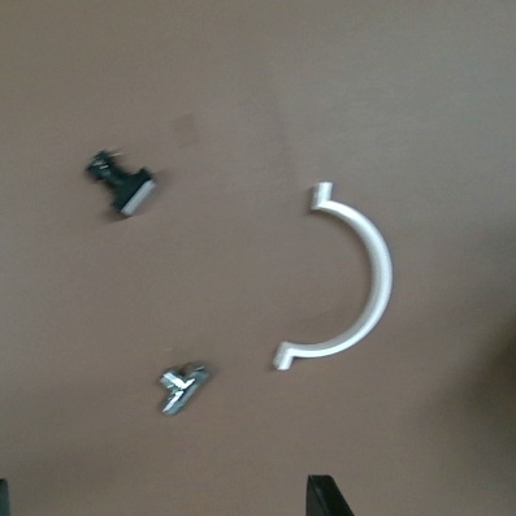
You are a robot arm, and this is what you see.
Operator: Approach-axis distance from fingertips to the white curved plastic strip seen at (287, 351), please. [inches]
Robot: ~13.8 in
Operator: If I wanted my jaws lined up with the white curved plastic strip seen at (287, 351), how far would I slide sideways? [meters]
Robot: right 0.107 m
